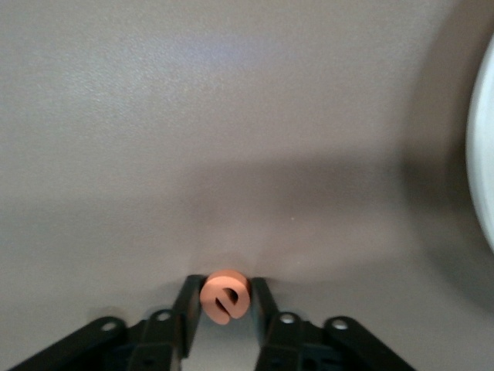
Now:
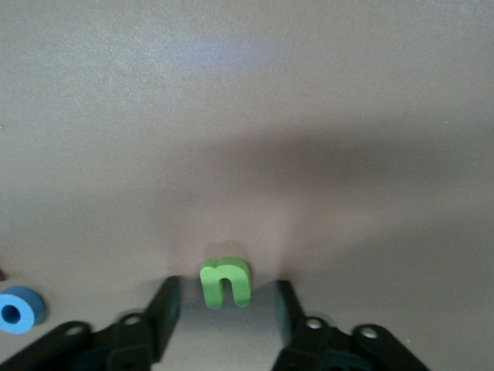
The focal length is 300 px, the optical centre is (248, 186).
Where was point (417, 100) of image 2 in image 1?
[267, 198]
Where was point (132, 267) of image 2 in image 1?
[21, 325]
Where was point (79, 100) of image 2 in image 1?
out of view
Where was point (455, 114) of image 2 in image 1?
[300, 212]
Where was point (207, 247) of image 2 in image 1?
[89, 311]
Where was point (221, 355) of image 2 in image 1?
out of view
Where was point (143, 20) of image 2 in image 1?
[34, 117]
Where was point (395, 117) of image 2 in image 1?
[249, 212]
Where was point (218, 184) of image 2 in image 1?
[98, 257]
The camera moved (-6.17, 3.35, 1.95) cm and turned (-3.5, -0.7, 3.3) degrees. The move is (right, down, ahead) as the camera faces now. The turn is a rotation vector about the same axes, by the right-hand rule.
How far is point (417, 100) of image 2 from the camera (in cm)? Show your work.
In image 1: (267, 198)
Lens distortion: small
With the camera's turn undone = (267, 198) rotated by (3.5, 0.7, -3.3) degrees = (271, 178)
Parallax in x = 271 - 417 = -146 px
Pixels from centre = 271 - 248 = 23 px
Depth = (focal length * move right - pixels from centre * move ahead) / parallax = (300 * (-6.17) - 23 * 1.95) / (-146) = (-1851 - 44.85) / (-146) = -1895.85 / (-146) = 13.0 cm
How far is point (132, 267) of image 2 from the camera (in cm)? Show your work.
In image 1: (21, 325)
Lens distortion: small
With the camera's turn undone = (21, 325) rotated by (3.5, 0.7, -3.3) degrees = (40, 314)
Parallax in x = 40 - 132 = -92 px
Pixels from centre = 40 - 248 = -208 px
Depth = (focal length * move right - pixels from centre * move ahead) / parallax = (300 * (-6.17) - (-208) * 1.95) / (-92) = (-1851 - (-405.6)) / (-92) = -1445.4 / (-92) = 15.7 cm
